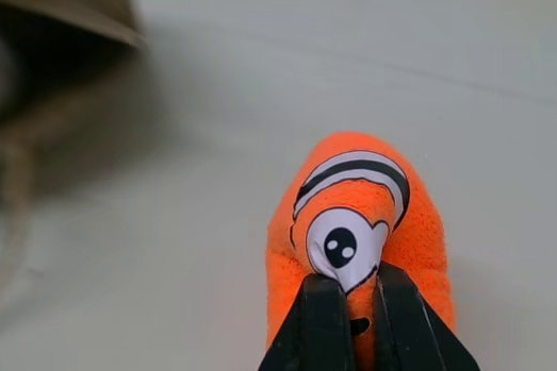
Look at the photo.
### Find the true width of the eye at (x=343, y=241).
Around 1.6 centimetres across.

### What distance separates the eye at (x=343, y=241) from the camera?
Estimated at 8.7 centimetres.

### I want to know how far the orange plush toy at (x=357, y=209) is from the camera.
Maybe 8.9 centimetres.

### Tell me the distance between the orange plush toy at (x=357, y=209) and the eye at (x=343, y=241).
The distance is about 0.8 centimetres.

